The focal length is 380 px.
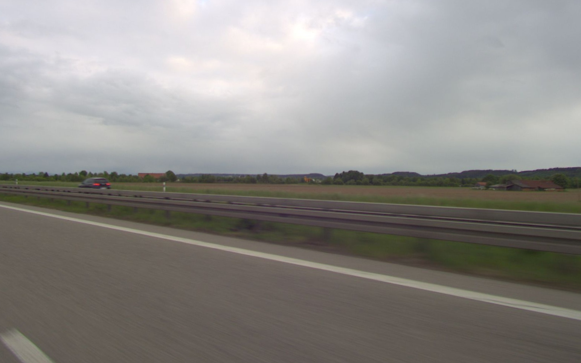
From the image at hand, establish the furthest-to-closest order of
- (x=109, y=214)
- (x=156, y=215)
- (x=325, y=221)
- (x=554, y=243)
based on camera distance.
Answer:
1. (x=109, y=214)
2. (x=156, y=215)
3. (x=325, y=221)
4. (x=554, y=243)

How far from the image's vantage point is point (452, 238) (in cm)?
614

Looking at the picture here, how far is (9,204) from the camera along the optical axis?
63.3 feet

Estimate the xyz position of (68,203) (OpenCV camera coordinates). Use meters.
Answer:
(-10.19, 0.98, 16.77)

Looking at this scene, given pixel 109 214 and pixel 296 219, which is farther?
pixel 109 214

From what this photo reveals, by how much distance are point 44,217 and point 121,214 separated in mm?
2888

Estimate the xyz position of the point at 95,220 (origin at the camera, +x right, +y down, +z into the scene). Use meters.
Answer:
(-6.49, 1.25, 12.25)

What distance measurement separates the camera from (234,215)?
9248 mm

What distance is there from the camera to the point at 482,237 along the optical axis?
5891 mm

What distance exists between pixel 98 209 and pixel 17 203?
23.8 ft

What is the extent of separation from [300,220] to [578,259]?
4717 millimetres

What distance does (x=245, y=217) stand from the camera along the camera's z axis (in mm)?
9020

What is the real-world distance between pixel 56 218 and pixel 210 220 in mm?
6076

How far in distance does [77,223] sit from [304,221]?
764 centimetres

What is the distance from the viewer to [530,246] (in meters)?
5.50

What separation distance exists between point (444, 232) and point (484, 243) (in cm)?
60

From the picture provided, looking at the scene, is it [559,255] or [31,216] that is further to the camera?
[31,216]

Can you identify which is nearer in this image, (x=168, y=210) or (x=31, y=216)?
(x=168, y=210)

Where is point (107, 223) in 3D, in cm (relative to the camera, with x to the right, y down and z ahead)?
(-576, 127, 1162)

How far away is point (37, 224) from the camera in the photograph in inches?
445

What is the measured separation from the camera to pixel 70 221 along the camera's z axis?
11.9 metres

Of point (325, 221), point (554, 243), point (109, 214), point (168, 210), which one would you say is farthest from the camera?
point (109, 214)

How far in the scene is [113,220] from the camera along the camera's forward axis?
40.2 ft
